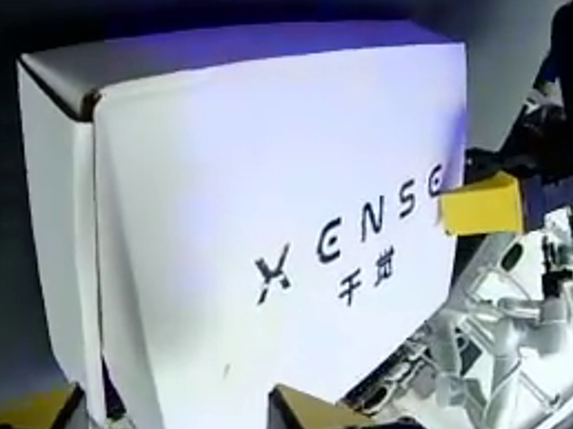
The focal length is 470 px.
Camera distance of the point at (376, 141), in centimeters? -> approximately 16 centimeters
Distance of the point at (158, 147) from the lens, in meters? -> approximately 0.10 meters
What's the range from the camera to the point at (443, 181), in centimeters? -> approximately 22 centimeters
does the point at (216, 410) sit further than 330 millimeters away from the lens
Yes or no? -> no
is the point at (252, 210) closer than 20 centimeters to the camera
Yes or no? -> yes
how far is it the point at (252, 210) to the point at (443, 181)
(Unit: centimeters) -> approximately 13 centimeters
